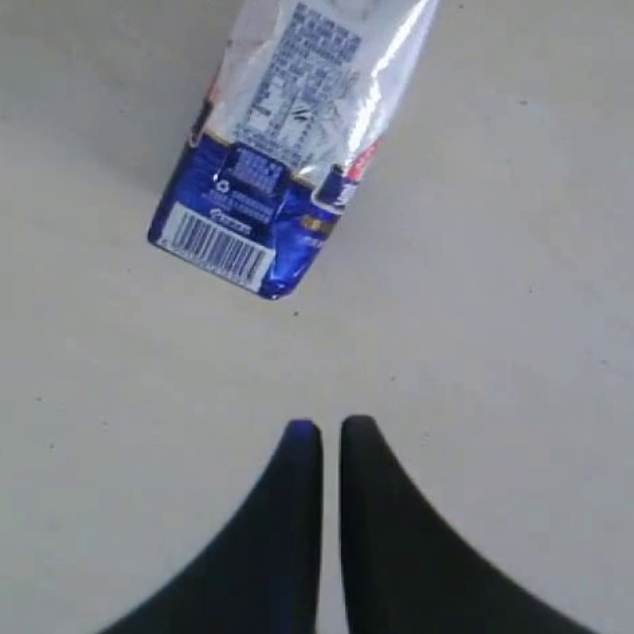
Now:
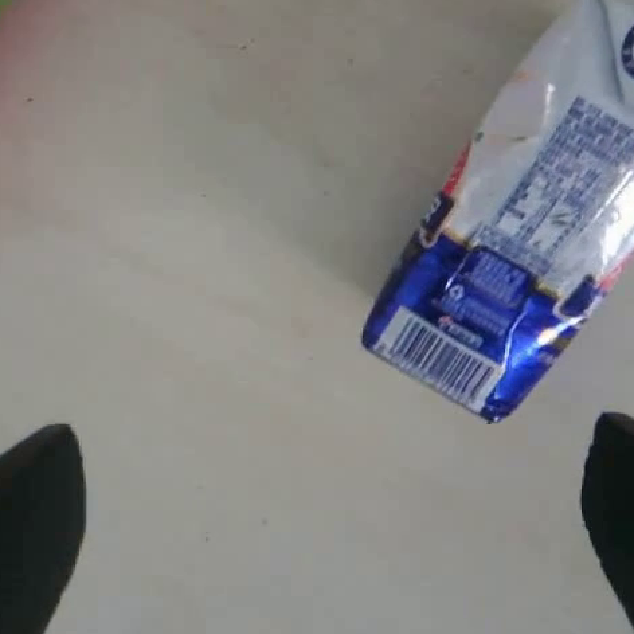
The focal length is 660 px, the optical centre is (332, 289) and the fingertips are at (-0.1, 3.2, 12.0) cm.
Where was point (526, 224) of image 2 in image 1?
[273, 121]
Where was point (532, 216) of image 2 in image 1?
[277, 113]
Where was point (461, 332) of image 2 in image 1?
[231, 222]
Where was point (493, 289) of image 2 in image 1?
[255, 182]
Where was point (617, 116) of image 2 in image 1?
[333, 19]
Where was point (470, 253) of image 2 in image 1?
[230, 150]
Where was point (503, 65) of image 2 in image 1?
out of view
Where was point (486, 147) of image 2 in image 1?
[236, 52]
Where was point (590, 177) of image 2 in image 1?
[319, 76]
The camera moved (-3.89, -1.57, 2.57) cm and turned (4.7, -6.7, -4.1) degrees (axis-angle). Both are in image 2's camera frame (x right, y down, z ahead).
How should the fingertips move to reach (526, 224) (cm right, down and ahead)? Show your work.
Same point in image 1: (273, 121)
Lens distortion: small
Without the rotation = (273, 121) rotated by (-4.7, 6.7, 4.1) degrees = (361, 177)
Shift in x = 361 - 526 = -165 px
Pixels from centre = 361 - 332 = 29 px
Depth = (focal length * move right - pixels from centre * move ahead) / shift = (660 * (-3.89) - 29 * 2.57) / (-165) = (-2567.4 - 74.53) / (-165) = -2641.93 / (-165) = 16.0 cm
Right of the camera = (x - centre x) * depth / focal length = (526 - 332) * 16.0 / 660 = 4.7 cm
Down from the camera = (y - centre y) * depth / focal length = (224 - 289) * 16.0 / 660 = -1.6 cm
From the fingertips = (right, down, depth) - fingertips = (4.7, -1.6, 16.0) - (-0.1, 3.2, 12.0) = (4.8, -4.8, 4.0) cm
Between the fingers? no
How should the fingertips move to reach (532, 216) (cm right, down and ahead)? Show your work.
Same point in image 1: (277, 113)
Lens distortion: small
Without the rotation = (277, 113) rotated by (-4.7, 6.7, 4.1) degrees = (365, 169)
Shift in x = 365 - 532 = -167 px
Pixels from centre = 365 - 332 = 33 px
Depth = (focal length * move right - pixels from centre * move ahead) / shift = (660 * (-3.89) - 33 * 2.57) / (-167) = (-2567.4 - 84.81) / (-167) = -2652.21 / (-167) = 15.9 cm
Right of the camera = (x - centre x) * depth / focal length = (532 - 332) * 15.9 / 660 = 4.8 cm
Down from the camera = (y - centre y) * depth / focal length = (216 - 289) * 15.9 / 660 = -1.8 cm
From the fingertips = (right, down, depth) - fingertips = (4.8, -1.8, 15.9) - (-0.1, 3.2, 12.0) = (4.9, -5.0, 3.9) cm
Between the fingers? no
